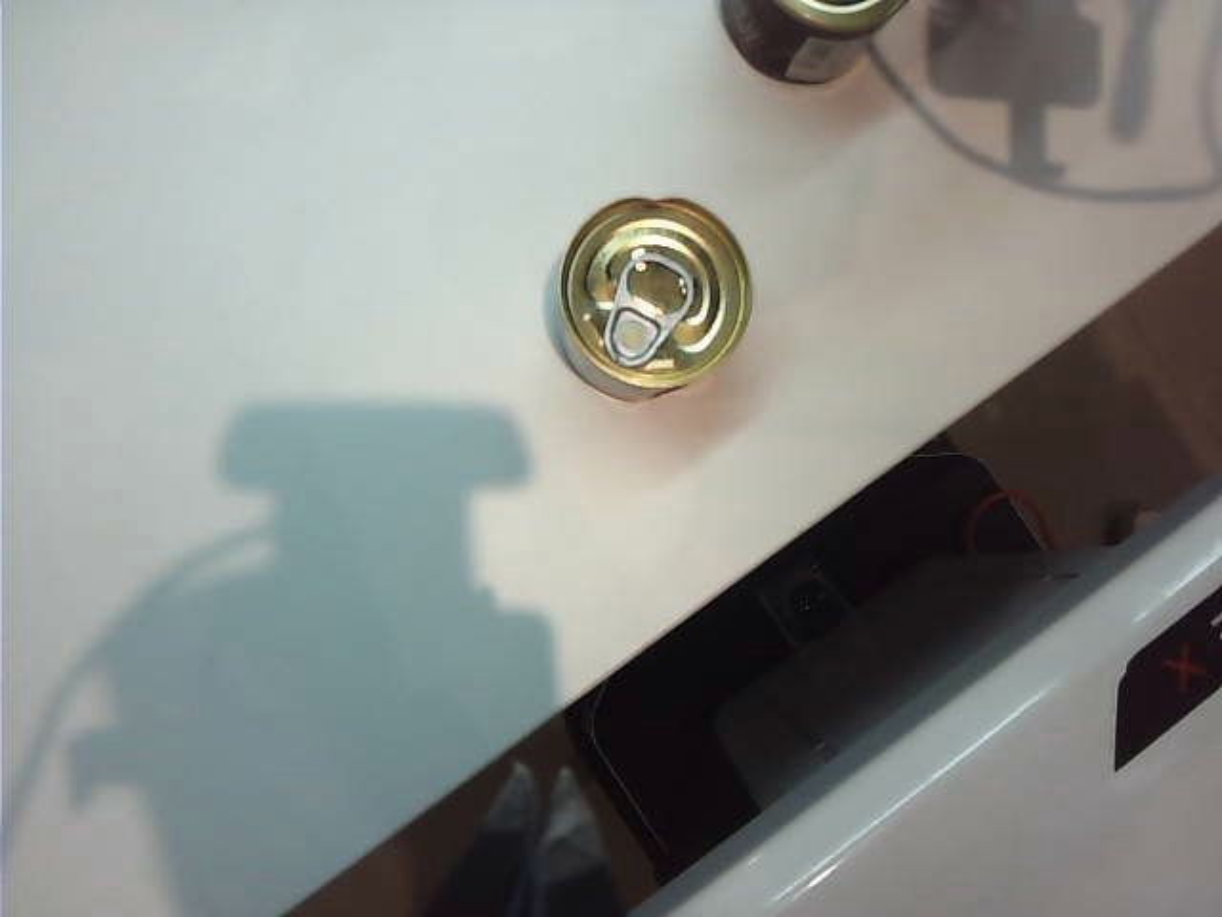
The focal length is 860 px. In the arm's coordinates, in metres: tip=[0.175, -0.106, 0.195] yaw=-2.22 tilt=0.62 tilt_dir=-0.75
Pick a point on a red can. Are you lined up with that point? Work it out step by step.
Red can: at (648, 298)
Spot straight below the gripper: (556, 644)
Offset right in the image: about 0.023 m
Offset up in the image: about 0.099 m
Image right, in the arm's axes = (cos(yaw), sin(yaw)) = (cos(-2.22), sin(-2.22)) = (-0.605, -0.797)
Image up, in the arm's axes = (-sin(yaw), cos(yaw)) = (0.797, -0.605)
Move = offset right * image right + offset up * image up = 0.023 * (-0.605, -0.797) + 0.099 * (0.797, -0.605) = (0.065, -0.078) m
New position = tip + move = (0.175, -0.106) + (0.065, -0.078) = (0.240, -0.184) m
Length of the move = sqrt(0.065^2 + (-0.078)^2) = 0.102 m
Lined up (within 0.02 m)? 0.102 >= 0.02, so no
